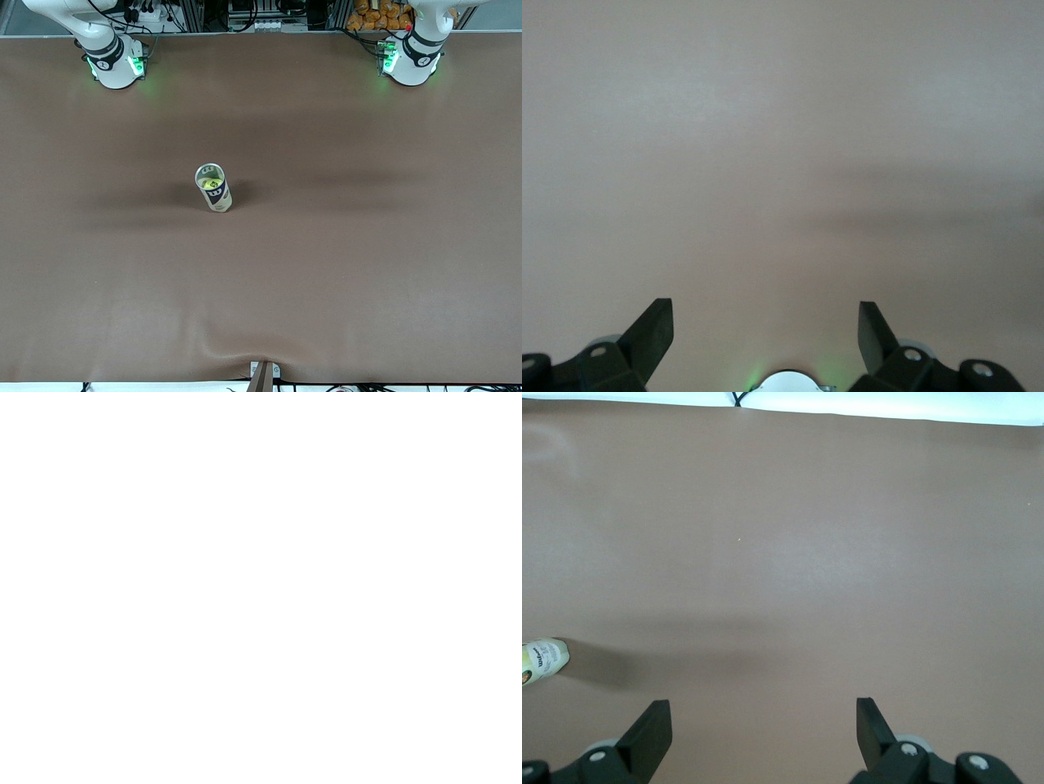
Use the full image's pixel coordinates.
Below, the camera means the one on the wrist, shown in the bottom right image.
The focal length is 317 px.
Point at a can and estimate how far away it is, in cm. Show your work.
Position in the image: (542, 658)
Opposite edges: (539, 640), (547, 676)
Apparent size = √((547 − 539)² + (676 − 640)²) = 37 px
True size ≈ 6.8 cm
Distance from the camera = focal length × true size ÷ apparent size = 317 × 6.8 ÷ 37 = 58.3 cm
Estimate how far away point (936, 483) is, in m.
0.635
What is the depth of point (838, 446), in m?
0.630
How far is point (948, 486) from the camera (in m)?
0.635
